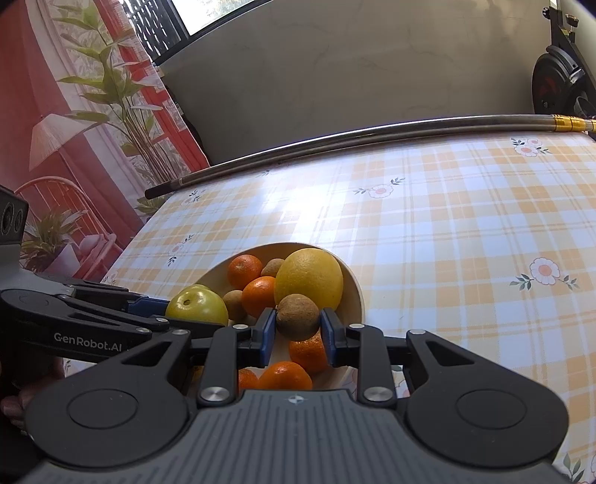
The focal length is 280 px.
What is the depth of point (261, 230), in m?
0.365
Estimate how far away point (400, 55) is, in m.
1.021
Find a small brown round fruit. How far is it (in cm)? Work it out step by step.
Pixel: (297, 311)
Edges: (298, 294), (298, 341)
Size in the image = 341 - 294 = 47 px
Actual size ≈ 2.4 cm
Depth = focal length * actual size / size in the image = 280 * 2.4 / 47 = 14.3 cm
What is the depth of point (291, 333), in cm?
13.4
